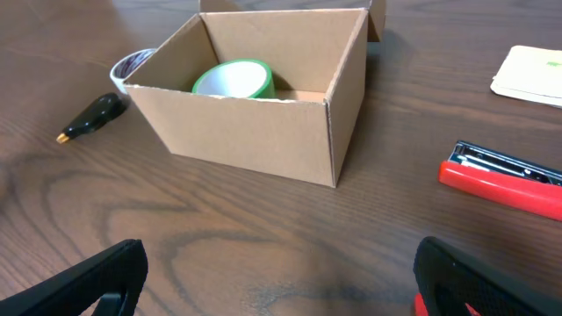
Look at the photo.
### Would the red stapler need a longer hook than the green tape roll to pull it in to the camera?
no

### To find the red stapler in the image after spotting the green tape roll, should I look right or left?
right

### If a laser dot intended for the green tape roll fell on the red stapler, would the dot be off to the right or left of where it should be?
right

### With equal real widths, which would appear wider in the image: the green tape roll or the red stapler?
the red stapler

